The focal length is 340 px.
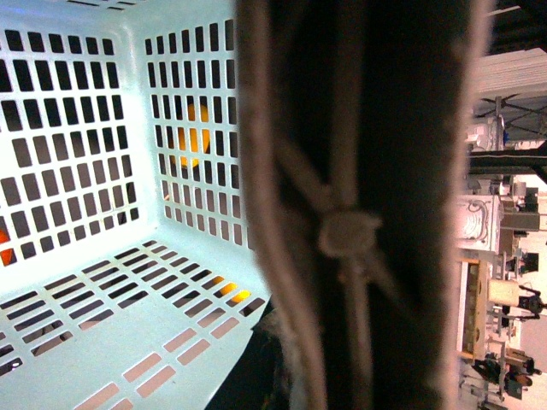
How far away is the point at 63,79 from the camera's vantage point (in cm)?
25.9

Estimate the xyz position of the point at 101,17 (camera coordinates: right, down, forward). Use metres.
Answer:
(-0.135, -0.151, 0.265)

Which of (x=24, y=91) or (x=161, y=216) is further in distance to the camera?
(x=161, y=216)

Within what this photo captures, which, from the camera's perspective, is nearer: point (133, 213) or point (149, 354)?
point (149, 354)

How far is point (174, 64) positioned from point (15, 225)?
176 mm

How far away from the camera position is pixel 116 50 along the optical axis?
28.3 cm

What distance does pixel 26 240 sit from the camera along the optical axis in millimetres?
270

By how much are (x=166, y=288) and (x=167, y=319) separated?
0.101ft

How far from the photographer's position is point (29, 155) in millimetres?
254

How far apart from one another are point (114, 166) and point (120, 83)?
0.243 ft

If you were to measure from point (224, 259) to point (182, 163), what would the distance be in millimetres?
97

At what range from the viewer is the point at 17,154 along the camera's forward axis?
249 mm

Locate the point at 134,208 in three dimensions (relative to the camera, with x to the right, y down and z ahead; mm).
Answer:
(-139, -1, 342)

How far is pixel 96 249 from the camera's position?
314mm

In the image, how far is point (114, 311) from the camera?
0.260 meters

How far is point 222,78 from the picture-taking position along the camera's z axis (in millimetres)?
248

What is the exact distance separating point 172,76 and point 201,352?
21.3 centimetres

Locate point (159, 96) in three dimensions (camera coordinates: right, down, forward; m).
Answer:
(-0.098, -0.097, 0.292)

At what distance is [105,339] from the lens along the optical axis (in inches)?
9.42

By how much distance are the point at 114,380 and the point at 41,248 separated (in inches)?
5.42
